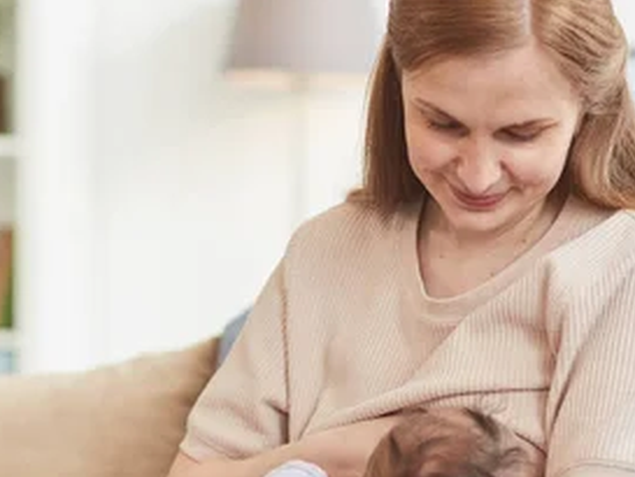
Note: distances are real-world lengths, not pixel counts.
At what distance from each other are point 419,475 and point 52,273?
10.4 feet

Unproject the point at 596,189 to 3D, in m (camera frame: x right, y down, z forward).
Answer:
(0.25, -0.04, 1.90)

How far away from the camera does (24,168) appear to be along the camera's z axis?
15.2 feet

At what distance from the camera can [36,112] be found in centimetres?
462

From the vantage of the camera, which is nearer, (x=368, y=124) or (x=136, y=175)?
(x=368, y=124)

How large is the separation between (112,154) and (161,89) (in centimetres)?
20

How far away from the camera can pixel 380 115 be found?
6.65ft

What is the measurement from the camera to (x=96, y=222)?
195 inches

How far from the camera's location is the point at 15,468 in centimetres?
252

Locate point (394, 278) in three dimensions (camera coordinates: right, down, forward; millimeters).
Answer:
(73, 38, 1984)

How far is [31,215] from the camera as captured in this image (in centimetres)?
461

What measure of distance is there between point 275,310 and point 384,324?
0.14 m

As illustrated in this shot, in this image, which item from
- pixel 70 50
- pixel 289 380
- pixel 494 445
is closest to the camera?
pixel 494 445

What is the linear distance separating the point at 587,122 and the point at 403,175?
219 mm

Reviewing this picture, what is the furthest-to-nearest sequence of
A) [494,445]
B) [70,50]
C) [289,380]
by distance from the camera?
[70,50], [289,380], [494,445]

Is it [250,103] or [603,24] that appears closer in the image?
[603,24]

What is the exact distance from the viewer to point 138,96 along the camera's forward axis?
5.00 metres

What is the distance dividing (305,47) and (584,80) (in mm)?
2731

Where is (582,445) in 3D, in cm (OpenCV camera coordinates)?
(22, 17, 171)

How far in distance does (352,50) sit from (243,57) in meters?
0.24

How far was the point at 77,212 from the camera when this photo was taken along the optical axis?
4867 millimetres

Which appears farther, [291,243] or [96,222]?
[96,222]

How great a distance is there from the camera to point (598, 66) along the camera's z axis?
1839 mm
